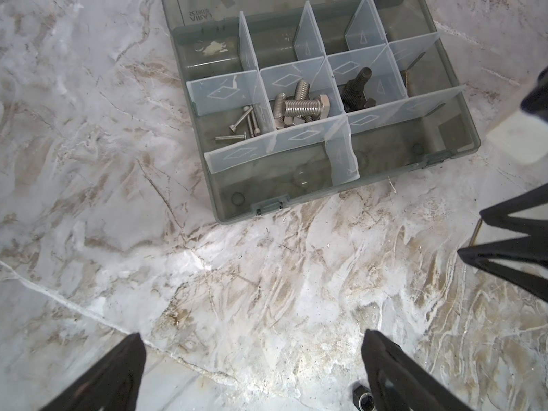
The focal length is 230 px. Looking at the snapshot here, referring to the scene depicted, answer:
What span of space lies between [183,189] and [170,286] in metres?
0.101

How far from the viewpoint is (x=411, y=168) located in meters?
0.257

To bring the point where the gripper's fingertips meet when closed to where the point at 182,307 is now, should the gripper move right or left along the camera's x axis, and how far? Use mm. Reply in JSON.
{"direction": "left", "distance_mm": 90}

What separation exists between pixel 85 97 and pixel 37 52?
0.246 ft

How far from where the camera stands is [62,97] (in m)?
0.251

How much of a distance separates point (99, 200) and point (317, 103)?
258mm

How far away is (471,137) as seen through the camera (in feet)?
0.919

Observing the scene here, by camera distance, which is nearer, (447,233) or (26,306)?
(26,306)

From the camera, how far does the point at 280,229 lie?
0.269 meters

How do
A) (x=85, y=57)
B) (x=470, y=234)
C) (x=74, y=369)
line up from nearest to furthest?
(x=74, y=369)
(x=85, y=57)
(x=470, y=234)

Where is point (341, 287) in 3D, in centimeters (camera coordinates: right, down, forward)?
(7.6, 8.9, 27.0)

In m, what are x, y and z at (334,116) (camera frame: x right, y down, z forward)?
(0.058, -0.081, 0.239)

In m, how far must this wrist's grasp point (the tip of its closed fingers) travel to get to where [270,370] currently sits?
0.185

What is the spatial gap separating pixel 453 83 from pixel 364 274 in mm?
225

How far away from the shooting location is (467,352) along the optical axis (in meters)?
0.283

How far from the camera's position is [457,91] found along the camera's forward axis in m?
0.276

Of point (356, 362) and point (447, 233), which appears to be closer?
point (356, 362)

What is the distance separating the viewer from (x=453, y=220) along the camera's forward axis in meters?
0.311

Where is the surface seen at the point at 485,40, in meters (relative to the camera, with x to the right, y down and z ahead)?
(0.299, -0.220, 0.370)

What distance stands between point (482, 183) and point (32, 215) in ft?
1.760

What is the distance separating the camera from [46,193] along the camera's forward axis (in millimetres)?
231

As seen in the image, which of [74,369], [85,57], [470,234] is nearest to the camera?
[74,369]

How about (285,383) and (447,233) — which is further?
(447,233)

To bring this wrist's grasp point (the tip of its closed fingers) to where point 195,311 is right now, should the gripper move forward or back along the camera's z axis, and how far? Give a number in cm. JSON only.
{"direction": "forward", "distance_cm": 14.7}

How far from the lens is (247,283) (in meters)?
0.252

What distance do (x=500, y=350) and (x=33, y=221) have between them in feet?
1.789

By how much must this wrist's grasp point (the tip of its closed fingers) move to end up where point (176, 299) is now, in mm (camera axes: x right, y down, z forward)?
(-96, 39, 145)
